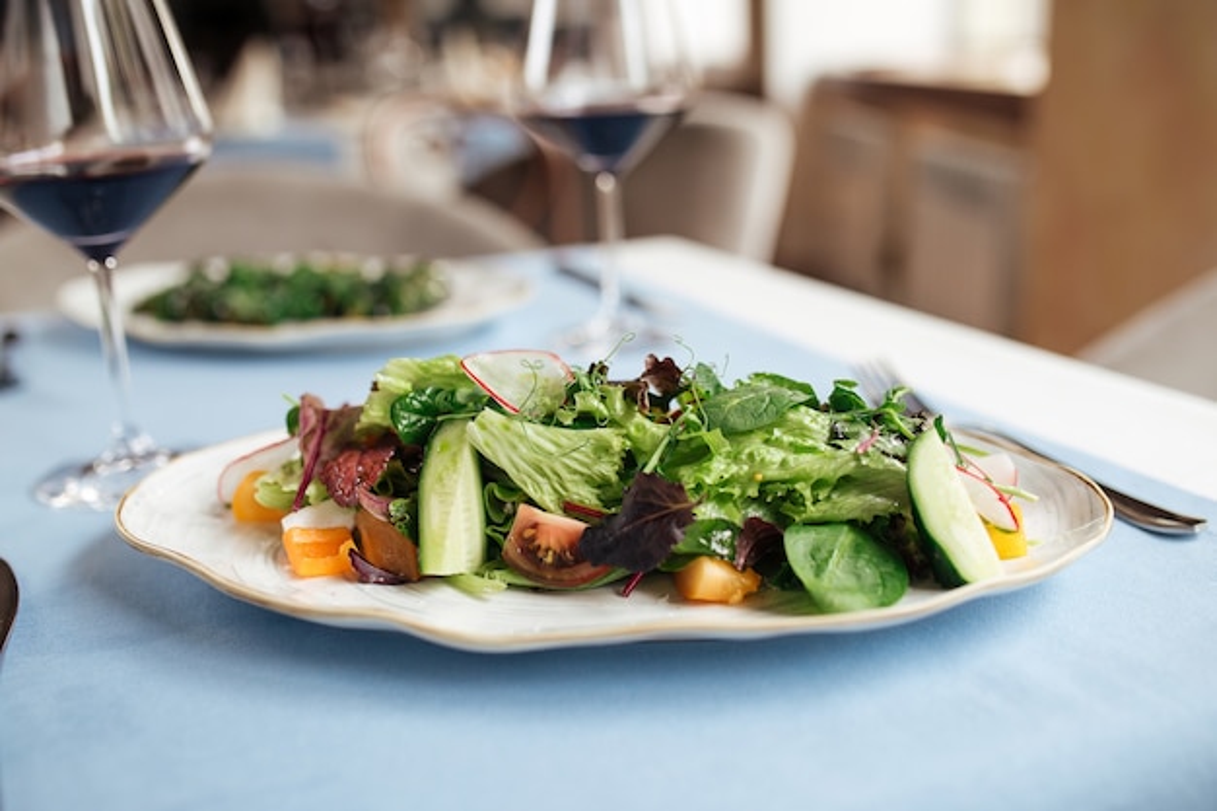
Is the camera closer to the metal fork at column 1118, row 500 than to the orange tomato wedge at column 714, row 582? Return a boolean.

False

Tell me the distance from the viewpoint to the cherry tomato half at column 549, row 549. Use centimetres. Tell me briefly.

55.5 centimeters, roughly.

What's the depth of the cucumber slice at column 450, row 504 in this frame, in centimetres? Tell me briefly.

That's 56.4 centimeters.

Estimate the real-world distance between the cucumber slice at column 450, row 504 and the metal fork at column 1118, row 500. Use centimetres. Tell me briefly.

They're about 22.1 centimeters apart.

